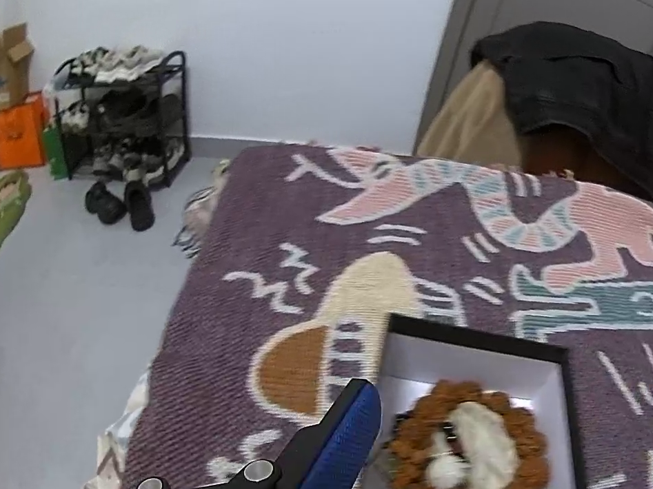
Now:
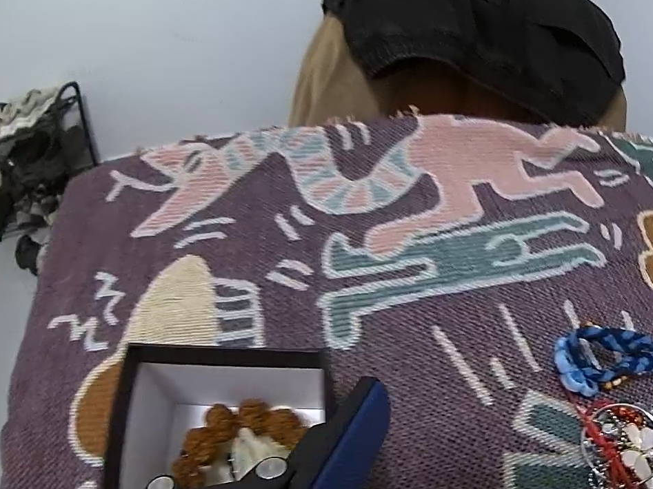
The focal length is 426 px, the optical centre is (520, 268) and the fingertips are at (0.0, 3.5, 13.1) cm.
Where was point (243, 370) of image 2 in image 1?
[490, 354]
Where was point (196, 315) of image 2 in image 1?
[400, 304]
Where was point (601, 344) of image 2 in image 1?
out of view
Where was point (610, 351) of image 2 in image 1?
out of view
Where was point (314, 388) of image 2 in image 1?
[553, 379]
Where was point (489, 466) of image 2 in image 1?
[639, 458]
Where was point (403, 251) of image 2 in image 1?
[572, 290]
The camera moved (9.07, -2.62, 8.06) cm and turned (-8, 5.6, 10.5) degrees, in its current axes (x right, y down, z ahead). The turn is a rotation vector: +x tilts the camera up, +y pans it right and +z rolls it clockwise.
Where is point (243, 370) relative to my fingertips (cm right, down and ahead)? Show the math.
In image 1: (490, 354)
Lens distortion: too large to triangulate
Estimated depth ≈ 15.7 cm
Right of the camera ≈ -12.4 cm
Down from the camera ≈ 4.6 cm
From the fingertips = (right, down, depth) - fingertips = (-12.4, 4.6, 15.7) - (0.0, 3.5, 13.1) = (-12.4, 1.1, 2.6) cm
Would the fingertips close on that exact spot? no
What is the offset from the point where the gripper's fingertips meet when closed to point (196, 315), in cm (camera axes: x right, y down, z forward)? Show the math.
In image 1: (400, 304)
Lens distortion: too large to triangulate
Estimated depth ≈ 20.9 cm
Right of the camera ≈ -20.4 cm
Down from the camera ≈ 3.0 cm
From the fingertips = (right, down, depth) - fingertips = (-20.4, 3.0, 20.9) - (0.0, 3.5, 13.1) = (-20.4, -0.5, 7.8) cm
Would the fingertips close on that exact spot? no
